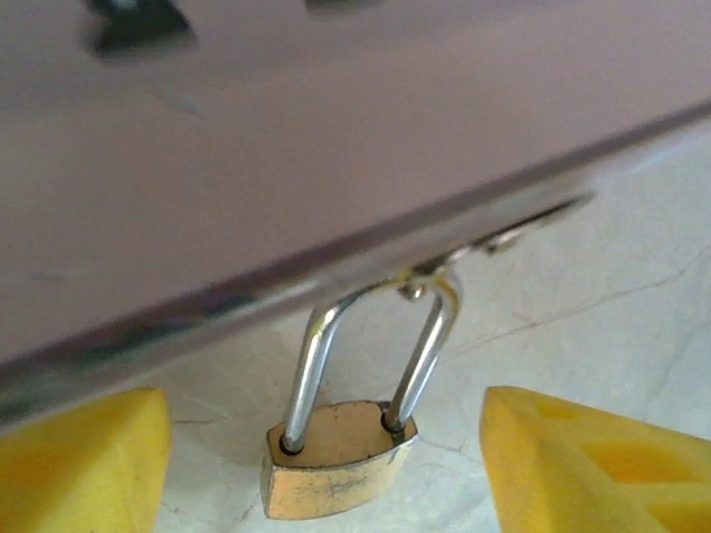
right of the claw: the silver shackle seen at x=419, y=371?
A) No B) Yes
B)
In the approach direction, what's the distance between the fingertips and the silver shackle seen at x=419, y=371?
0.8 centimeters
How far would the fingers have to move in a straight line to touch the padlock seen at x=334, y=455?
1.1 centimeters
